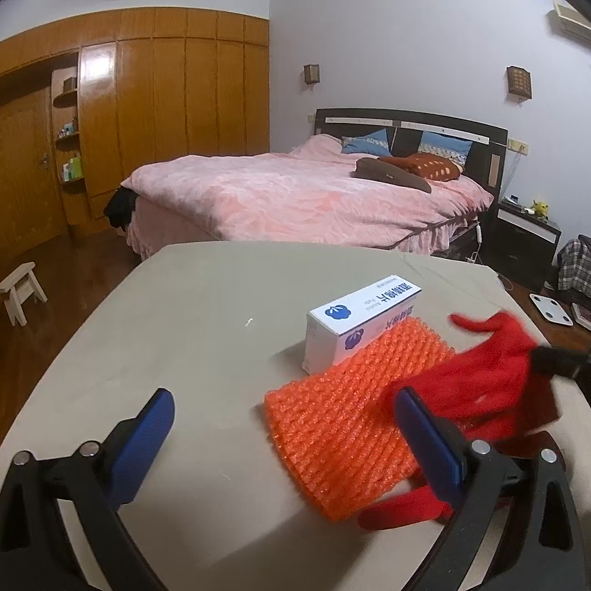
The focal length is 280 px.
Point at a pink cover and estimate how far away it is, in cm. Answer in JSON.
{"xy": [303, 196], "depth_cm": 63.0}
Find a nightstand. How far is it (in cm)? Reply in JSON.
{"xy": [520, 242], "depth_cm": 127.6}
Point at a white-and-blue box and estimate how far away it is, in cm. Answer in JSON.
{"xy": [341, 327], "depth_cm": 17.5}
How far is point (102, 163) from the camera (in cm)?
202.4
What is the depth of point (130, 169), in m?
2.252
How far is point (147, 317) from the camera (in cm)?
27.6
